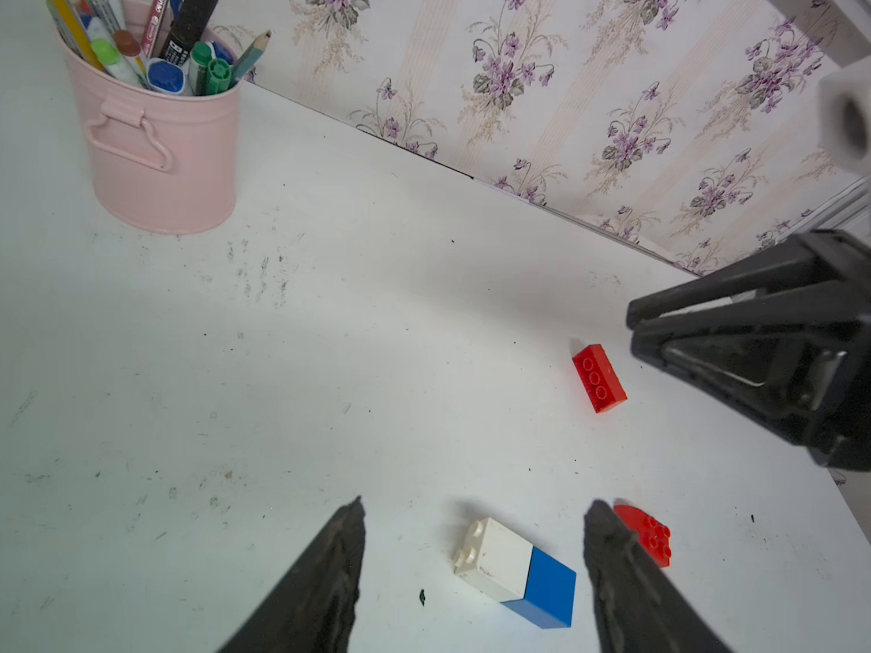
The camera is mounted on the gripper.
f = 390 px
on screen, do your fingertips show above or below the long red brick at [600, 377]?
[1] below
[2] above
[1] below
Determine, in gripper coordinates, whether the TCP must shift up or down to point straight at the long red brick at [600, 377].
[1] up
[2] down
[2] down
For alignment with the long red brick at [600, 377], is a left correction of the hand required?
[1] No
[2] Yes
[1] No
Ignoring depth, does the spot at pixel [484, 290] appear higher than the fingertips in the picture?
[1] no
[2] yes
[2] yes
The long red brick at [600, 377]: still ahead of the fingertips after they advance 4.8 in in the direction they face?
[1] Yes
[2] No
[1] Yes
